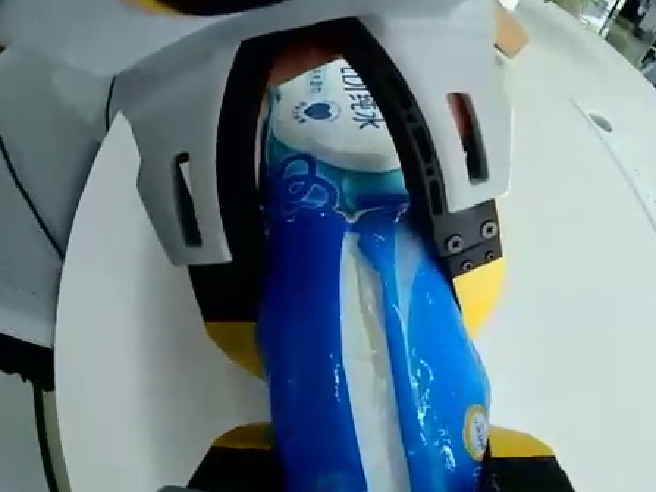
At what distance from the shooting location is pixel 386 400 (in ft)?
0.234

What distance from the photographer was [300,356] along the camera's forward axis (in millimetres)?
80

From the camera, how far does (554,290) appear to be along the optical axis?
16.3 cm

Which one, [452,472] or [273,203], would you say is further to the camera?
[273,203]

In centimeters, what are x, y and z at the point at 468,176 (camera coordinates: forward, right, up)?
(8.2, 4.0, 2.1)

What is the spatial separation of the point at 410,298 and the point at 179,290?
14.9 cm

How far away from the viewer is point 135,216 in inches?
8.22

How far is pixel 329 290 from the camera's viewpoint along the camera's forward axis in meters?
0.086

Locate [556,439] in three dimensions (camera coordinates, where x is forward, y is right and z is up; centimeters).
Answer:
(11.7, 13.0, -11.2)

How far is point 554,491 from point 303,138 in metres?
0.156

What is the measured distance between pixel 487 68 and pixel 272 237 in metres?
0.083

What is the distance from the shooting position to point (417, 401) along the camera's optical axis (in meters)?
0.071

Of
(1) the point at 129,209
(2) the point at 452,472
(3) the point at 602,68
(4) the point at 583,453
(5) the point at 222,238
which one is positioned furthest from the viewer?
(3) the point at 602,68

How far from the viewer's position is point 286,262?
96 millimetres

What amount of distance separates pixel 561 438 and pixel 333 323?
16.4 cm

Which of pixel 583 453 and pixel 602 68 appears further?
pixel 602 68

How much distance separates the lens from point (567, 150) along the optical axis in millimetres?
228
